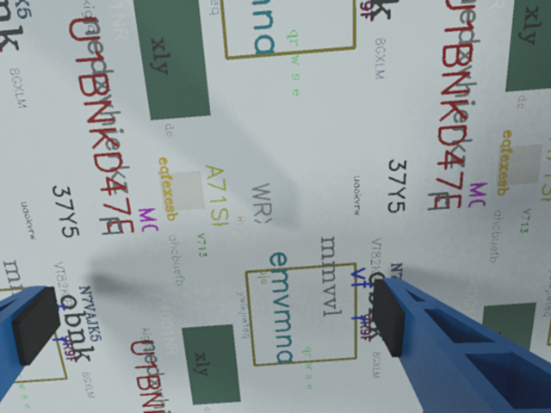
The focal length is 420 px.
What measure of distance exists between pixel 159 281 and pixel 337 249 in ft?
0.17

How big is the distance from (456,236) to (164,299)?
0.280 feet

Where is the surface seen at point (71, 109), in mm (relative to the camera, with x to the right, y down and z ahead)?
(-52, -25, 105)

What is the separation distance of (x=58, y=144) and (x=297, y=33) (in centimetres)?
6.7

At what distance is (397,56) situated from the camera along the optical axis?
0.350ft

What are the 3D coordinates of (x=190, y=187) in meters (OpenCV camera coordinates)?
(-0.023, -0.005, 0.113)

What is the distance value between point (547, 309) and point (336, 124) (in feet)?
0.28

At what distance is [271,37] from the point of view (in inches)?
4.07

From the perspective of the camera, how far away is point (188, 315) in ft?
0.41

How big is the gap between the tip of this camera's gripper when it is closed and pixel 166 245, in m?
0.02

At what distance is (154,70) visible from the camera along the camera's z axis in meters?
0.10

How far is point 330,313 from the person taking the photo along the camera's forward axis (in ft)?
0.42

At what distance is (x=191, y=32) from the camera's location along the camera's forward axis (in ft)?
0.33

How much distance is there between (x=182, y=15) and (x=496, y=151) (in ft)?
0.29

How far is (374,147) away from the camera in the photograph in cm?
11.3

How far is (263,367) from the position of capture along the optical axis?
0.434 ft

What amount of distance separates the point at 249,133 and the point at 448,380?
0.07 metres

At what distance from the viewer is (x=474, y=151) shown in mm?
115

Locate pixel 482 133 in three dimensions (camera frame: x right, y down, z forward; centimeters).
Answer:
(5.4, -1.9, 11.4)
